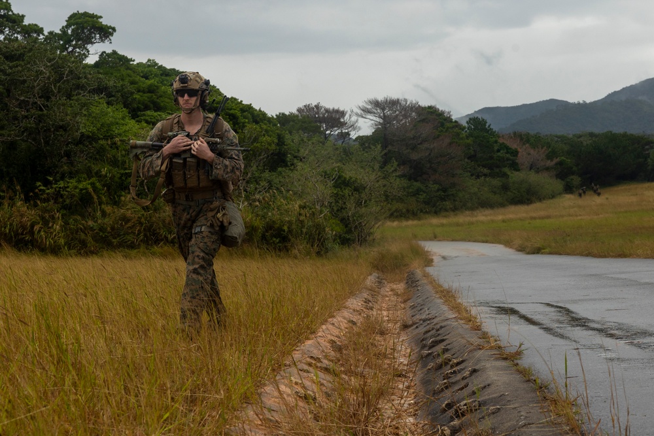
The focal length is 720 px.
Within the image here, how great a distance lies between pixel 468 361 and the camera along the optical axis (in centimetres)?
547

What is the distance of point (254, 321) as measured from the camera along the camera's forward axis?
580 centimetres

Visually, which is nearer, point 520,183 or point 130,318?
point 130,318

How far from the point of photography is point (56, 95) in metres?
20.6

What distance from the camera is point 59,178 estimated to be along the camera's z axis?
1886 cm

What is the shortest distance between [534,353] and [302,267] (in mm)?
7672

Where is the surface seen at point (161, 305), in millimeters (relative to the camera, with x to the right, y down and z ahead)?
(-1420, 754, 6230)

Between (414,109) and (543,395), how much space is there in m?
71.4

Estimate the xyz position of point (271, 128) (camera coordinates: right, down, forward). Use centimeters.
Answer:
(-300, -481, 3888)

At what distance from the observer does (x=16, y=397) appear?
10.9ft

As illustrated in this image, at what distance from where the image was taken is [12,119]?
19.4 metres

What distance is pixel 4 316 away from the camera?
5.14 meters

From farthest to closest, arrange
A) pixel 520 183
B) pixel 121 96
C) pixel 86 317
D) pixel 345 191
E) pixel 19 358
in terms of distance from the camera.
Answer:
pixel 520 183
pixel 121 96
pixel 345 191
pixel 86 317
pixel 19 358

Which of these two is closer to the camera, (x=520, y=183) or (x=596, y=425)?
(x=596, y=425)

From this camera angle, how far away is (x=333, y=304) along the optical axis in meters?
8.59

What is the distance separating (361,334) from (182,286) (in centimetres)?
226

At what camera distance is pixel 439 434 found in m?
3.95

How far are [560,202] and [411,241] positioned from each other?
44.0 meters

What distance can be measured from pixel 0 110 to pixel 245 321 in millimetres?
16518

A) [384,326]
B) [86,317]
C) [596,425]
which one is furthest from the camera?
[384,326]

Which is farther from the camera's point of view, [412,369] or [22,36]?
[22,36]

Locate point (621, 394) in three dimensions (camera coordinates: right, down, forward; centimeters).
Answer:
(166, 99, 408)

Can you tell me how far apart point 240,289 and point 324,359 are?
222 centimetres
